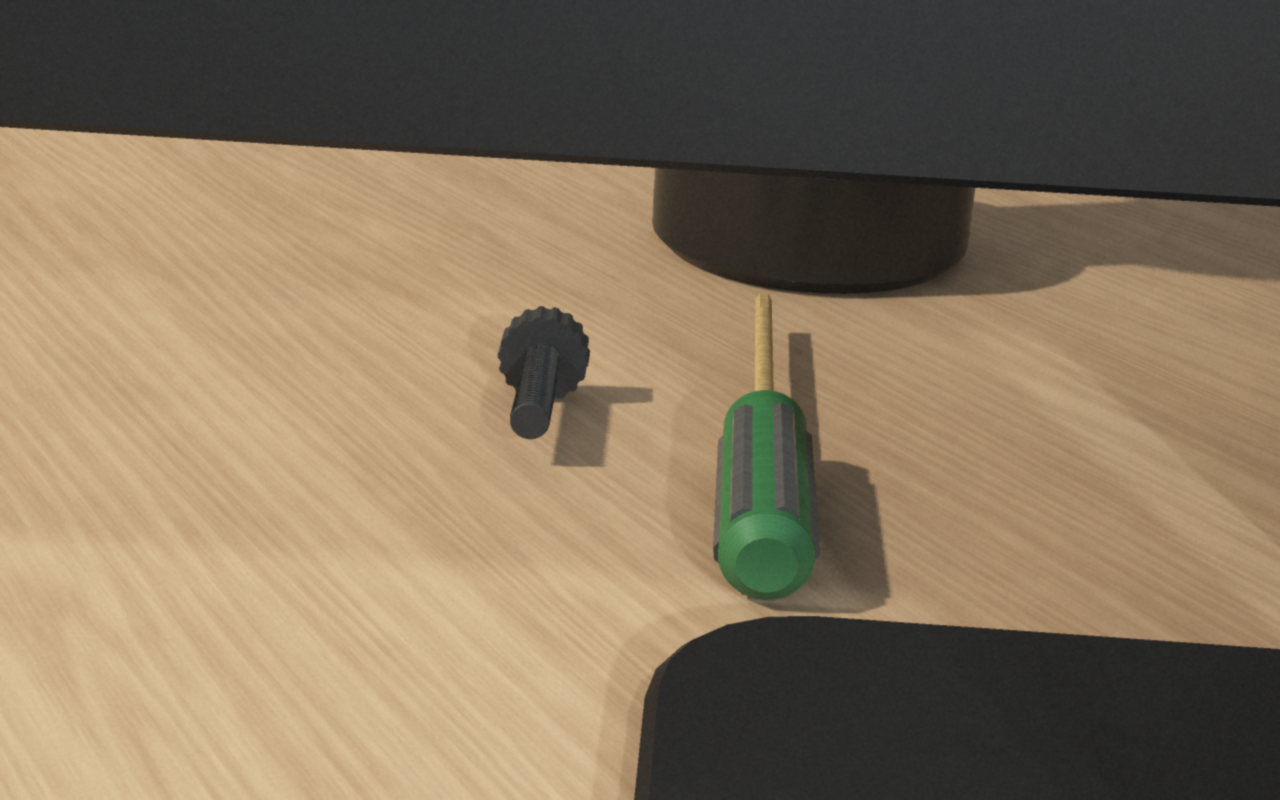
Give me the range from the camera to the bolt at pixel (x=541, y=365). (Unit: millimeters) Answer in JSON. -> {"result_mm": 355}
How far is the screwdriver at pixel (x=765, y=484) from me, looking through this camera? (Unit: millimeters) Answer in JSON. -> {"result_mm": 301}
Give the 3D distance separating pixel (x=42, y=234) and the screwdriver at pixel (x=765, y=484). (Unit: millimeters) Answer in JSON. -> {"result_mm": 242}
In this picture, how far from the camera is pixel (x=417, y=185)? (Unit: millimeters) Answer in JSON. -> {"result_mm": 511}
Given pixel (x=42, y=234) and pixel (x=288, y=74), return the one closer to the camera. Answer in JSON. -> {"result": "pixel (x=288, y=74)"}
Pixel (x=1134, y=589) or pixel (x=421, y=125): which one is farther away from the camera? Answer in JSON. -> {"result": "pixel (x=1134, y=589)"}
